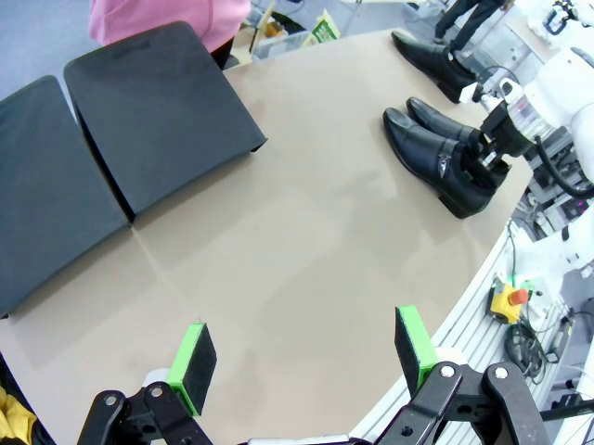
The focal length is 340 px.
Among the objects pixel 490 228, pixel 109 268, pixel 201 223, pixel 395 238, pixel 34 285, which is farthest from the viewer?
pixel 490 228

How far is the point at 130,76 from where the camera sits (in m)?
0.391

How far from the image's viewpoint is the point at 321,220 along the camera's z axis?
52.1 cm

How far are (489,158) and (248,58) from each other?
141.5 centimetres

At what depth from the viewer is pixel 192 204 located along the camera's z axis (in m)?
0.465

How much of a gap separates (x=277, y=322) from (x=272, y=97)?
39.9cm

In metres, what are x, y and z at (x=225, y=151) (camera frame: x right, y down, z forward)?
(-0.099, -0.102, 0.441)

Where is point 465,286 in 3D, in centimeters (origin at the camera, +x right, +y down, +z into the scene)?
(31.0, 10.9, 56.5)

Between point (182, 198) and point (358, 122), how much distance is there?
373 millimetres

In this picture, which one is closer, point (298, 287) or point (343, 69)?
point (298, 287)

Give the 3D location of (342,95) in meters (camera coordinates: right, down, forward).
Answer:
(0.093, -0.273, 0.656)

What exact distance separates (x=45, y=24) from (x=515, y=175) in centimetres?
280.2

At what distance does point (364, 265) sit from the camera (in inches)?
20.26

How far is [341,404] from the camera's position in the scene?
41.8 cm

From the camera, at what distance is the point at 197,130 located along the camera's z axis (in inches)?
16.83

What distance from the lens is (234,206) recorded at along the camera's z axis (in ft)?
1.591

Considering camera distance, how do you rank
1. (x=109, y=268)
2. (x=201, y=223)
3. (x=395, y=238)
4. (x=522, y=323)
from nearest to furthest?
(x=109, y=268)
(x=201, y=223)
(x=395, y=238)
(x=522, y=323)

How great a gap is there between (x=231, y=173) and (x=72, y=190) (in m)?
0.239

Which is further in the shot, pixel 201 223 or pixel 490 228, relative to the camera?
pixel 490 228

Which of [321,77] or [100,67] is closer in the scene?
[100,67]

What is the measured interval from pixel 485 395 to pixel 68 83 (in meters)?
0.511

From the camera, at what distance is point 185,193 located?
0.468m

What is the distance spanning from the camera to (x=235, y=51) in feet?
5.129
